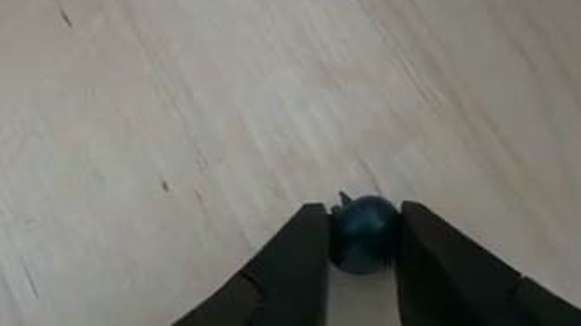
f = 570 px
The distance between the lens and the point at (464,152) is 4.4 inches.
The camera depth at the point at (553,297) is 2.6 inches.
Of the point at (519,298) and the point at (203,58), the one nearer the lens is the point at (519,298).
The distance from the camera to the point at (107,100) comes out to 4.9 inches.
